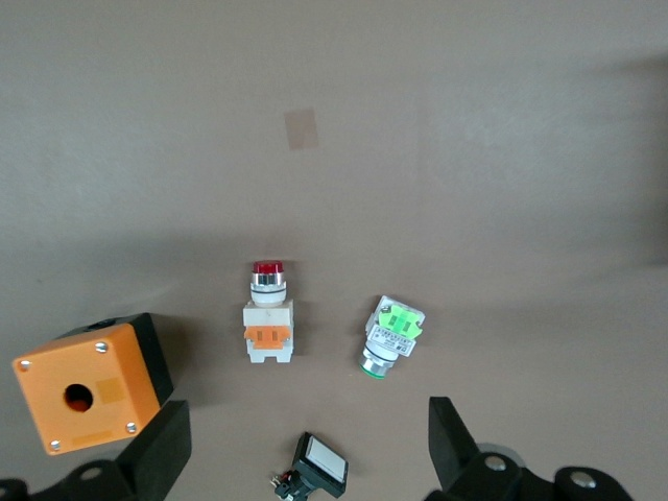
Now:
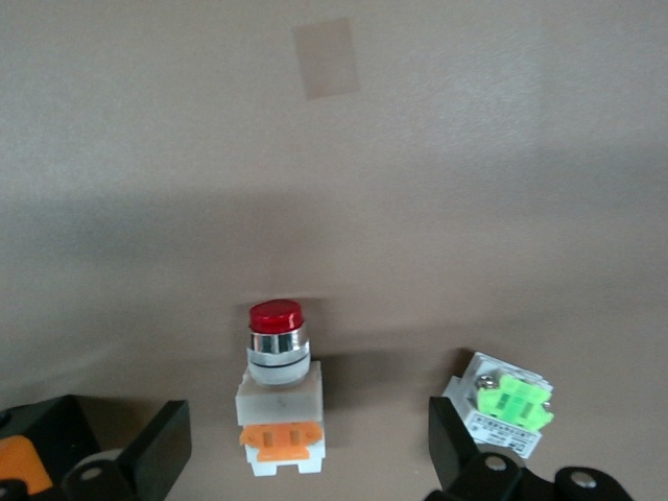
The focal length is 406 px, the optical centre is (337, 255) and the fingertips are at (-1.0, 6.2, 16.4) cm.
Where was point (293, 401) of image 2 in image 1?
[275, 313]
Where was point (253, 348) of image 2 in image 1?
[254, 282]
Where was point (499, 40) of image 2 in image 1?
[395, 122]
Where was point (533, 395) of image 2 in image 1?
[410, 317]
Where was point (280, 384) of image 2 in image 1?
[268, 303]
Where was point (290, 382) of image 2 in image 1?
[274, 302]
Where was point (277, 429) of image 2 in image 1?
[265, 329]
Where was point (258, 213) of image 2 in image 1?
[261, 211]
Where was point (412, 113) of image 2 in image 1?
[348, 159]
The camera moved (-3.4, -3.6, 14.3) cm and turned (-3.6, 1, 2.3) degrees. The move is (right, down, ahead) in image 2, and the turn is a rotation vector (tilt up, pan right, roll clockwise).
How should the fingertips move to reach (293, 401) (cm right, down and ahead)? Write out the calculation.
Same point in image 1: (275, 313)
Lens distortion: small
Corrected for the turn = (275, 313) rotated by (3.6, -1, -2.3) degrees = (270, 290)
Disparity in y = 290 - 401 = -111 px
Pixels from centre = 290 - 255 = 35 px
Depth = (focal length * move down - pixels from centre * move ahead) / disparity = (406 * (-3.6) - 35 * 14.3) / (-111) = (-1461.6 - 500.5) / (-111) = -1962.1 / (-111) = 17.7 cm
Right of the camera = (x - centre x) * depth / focal length = (293 - 337) * 17.7 / 406 = -1.9 cm
Down from the camera = (y - centre y) * depth / focal length = (401 - 255) * 17.7 / 406 = 6.4 cm
Offset = (right, down, depth) - fingertips = (-1.9, 6.4, 17.7) - (-1.0, 6.2, 16.4) = (-0.9, 0.2, 1.3) cm
Would the fingertips close on that exact spot? maybe
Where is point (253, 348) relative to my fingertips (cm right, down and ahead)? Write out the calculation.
Same point in image 1: (254, 282)
Lens distortion: small
Corrected for the turn = (254, 282) rotated by (3.6, -1, -2.3) degrees = (247, 260)
Disparity in y = 260 - 348 = -88 px
Pixels from centre = 260 - 255 = 5 px
Depth = (focal length * move down - pixels from centre * move ahead) / disparity = (406 * (-3.6) - 5 * 14.3) / (-88) = (-1461.6 - 71.5) / (-88) = -1533.1 / (-88) = 17.4 cm
Right of the camera = (x - centre x) * depth / focal length = (253 - 337) * 17.4 / 406 = -3.6 cm
Down from the camera = (y - centre y) * depth / focal length = (348 - 255) * 17.4 / 406 = 4.0 cm
Offset = (right, down, depth) - fingertips = (-3.6, 4.0, 17.4) - (-1.0, 6.2, 16.4) = (-2.6, -2.2, 1.0) cm
Would the fingertips close on that exact spot? no
